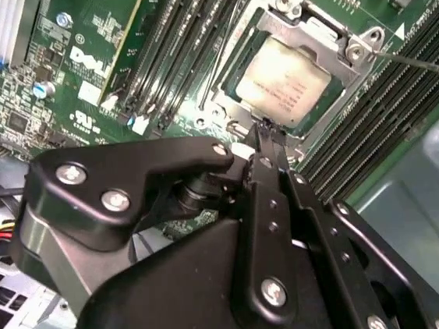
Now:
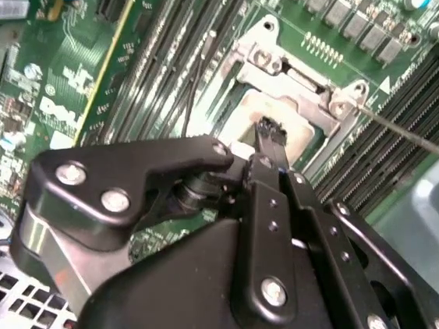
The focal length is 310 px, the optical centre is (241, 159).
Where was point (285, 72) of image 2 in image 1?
[305, 19]
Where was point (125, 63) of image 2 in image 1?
[154, 6]
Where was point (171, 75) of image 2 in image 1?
[196, 21]
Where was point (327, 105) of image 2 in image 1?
[344, 51]
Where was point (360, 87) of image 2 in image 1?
[376, 34]
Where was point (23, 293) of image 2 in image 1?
hidden
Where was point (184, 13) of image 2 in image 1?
out of view
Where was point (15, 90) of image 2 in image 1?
[46, 39]
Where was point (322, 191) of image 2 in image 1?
[337, 139]
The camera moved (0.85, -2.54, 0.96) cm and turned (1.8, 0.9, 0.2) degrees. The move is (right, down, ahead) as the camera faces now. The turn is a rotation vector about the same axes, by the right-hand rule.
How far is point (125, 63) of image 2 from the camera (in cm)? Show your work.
Match in image 1: (154, 6)
Lens distortion: small
Without the rotation = (154, 6) rotated by (-1.8, -0.9, -0.2) degrees = (150, 18)
Parallax in y = 18 - 63 = -45 px
Pixels from centre = 18 - 159 = -141 px
Depth = (focal length · move down - pixels from centre · move ahead) / parallax = (310 · (-2.54) - (-141) · 0.96) / (-45) = (-787.4 - (-135.36)) / (-45) = -652.04 / (-45) = 14.5 cm
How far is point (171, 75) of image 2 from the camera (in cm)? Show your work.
Match in image 1: (196, 21)
Lens distortion: small
Without the rotation = (196, 21) rotated by (-1.8, -0.9, -0.2) degrees = (191, 32)
Parallax in y = 32 - 75 = -43 px
Pixels from centre = 32 - 159 = -127 px
Depth = (focal length · move down - pixels from centre · move ahead) / parallax = (310 · (-2.54) - (-127) · 0.96) / (-43) = (-787.4 - (-121.92)) / (-43) = -665.48 / (-43) = 15.5 cm
